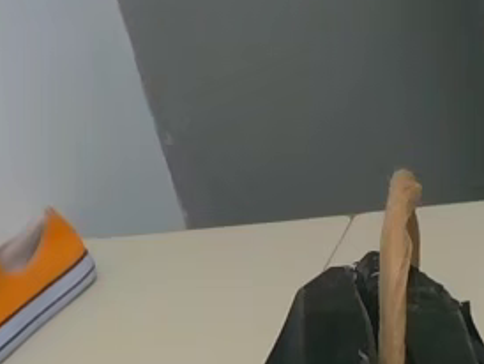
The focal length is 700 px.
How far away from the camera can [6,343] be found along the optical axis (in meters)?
0.588

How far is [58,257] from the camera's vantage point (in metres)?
0.673

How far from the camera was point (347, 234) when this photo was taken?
24.72 inches

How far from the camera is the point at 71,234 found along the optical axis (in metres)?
0.696

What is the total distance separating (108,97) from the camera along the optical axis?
0.948 meters

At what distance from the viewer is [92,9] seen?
934 millimetres

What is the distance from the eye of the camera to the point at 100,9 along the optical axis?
0.948 meters
